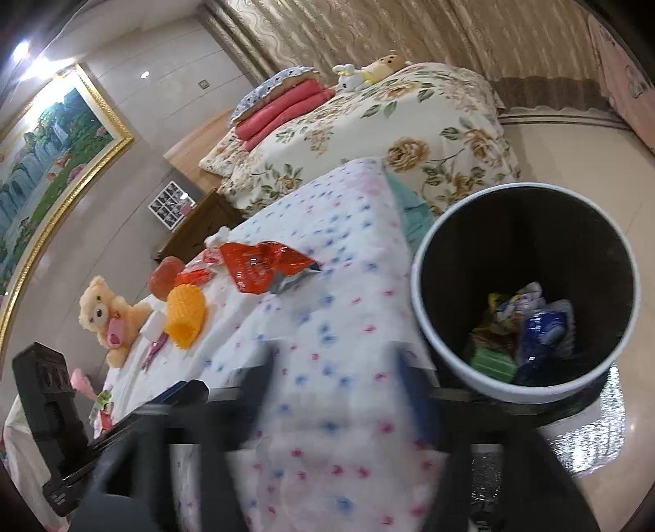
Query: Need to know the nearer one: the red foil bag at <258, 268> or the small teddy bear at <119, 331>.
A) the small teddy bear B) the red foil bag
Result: B) the red foil bag
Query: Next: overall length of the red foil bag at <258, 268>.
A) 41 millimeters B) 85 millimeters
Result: B) 85 millimeters
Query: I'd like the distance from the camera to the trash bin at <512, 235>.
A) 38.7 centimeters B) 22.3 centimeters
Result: B) 22.3 centimeters
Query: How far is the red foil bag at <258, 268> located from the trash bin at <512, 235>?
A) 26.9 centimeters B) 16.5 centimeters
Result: A) 26.9 centimeters
